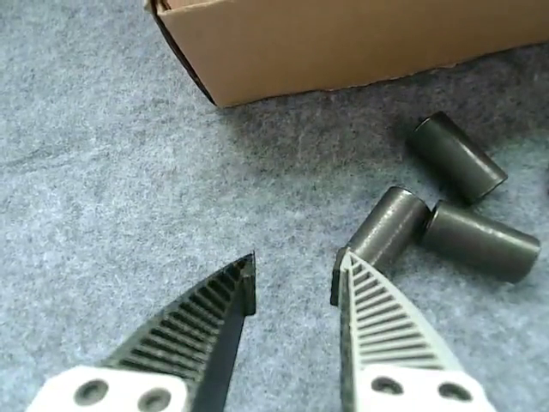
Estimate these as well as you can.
From where this photo was taken, how far away is the surface at (525, 118)?
Answer:
14.2cm
Give the pixel coordinates of the grey carpet.
Answer:
(103, 154)
